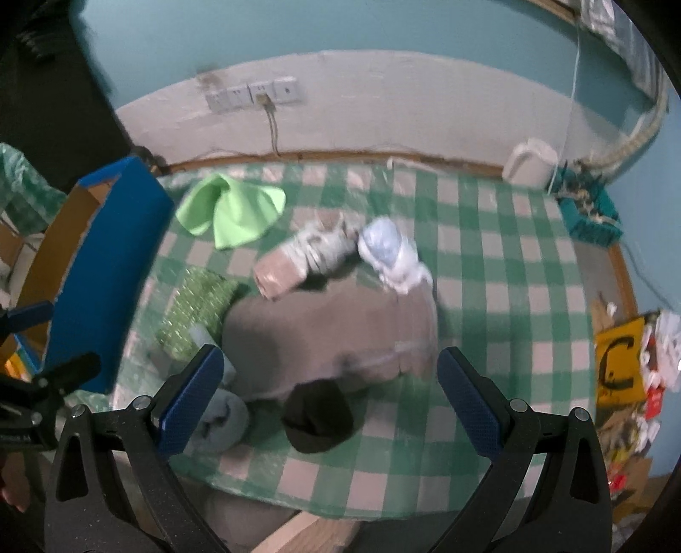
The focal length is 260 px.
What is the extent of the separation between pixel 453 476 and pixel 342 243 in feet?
0.818

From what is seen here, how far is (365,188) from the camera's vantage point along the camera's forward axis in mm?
319

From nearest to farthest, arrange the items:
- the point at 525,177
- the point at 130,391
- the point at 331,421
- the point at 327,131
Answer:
the point at 331,421 < the point at 130,391 < the point at 525,177 < the point at 327,131

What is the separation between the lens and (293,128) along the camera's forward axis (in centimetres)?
80.2

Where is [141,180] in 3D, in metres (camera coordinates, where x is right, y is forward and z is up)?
(-0.258, 0.273, 0.131)

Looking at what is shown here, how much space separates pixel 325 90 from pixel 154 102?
2.169ft

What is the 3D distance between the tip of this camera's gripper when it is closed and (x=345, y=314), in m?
0.086

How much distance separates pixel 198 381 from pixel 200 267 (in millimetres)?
244

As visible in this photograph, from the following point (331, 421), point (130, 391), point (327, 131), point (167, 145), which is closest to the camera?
point (331, 421)

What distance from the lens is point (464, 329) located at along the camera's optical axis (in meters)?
0.242

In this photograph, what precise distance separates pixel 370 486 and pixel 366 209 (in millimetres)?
295

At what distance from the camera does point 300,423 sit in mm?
171

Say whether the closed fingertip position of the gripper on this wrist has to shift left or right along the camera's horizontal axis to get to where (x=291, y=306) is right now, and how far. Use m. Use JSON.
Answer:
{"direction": "left", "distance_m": 0.035}

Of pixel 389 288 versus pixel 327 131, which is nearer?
pixel 389 288

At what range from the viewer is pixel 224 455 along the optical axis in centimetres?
18.6

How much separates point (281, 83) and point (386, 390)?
2.746ft

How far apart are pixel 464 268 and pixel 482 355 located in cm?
10.0

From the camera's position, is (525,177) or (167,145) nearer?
(525,177)

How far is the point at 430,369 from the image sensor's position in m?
0.197

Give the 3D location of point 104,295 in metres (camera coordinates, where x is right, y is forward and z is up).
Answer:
(-0.272, 0.229, -0.024)

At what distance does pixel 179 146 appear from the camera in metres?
0.880

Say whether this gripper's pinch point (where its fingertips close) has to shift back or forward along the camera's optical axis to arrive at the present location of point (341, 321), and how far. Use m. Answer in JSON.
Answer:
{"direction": "forward", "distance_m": 0.085}

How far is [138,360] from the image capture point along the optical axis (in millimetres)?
232

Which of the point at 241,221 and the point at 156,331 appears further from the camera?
the point at 241,221

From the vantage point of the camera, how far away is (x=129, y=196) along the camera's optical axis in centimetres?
25.8

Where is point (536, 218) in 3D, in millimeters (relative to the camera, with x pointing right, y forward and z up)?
(286, 276, 80)

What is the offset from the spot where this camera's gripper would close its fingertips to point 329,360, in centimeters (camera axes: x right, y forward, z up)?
(-0.2, 8.0, -3.3)
